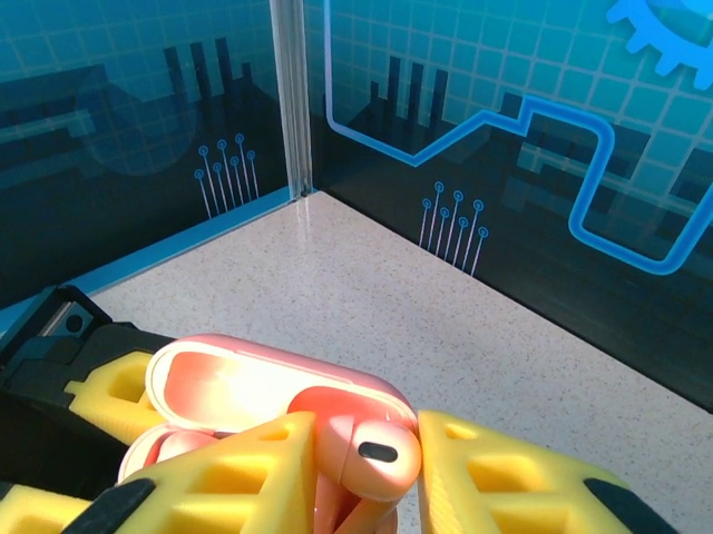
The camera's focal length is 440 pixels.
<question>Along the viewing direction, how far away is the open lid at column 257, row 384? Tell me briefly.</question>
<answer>3.8 inches.</answer>
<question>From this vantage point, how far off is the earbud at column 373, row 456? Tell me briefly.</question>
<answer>Around 3.2 inches.</answer>
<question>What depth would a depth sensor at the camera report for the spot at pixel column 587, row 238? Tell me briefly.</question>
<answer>The spot at pixel column 587, row 238 sits about 21.8 inches away.</answer>
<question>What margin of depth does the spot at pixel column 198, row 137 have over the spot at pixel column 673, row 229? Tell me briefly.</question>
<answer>Something like 10.7 inches.</answer>
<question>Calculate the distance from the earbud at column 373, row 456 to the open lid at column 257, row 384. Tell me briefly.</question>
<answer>~1.2 inches</answer>
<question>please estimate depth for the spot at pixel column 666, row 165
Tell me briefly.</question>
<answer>The camera is 18.0 inches from the spot at pixel column 666, row 165.</answer>
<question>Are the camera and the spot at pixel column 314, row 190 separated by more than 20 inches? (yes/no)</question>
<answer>yes</answer>
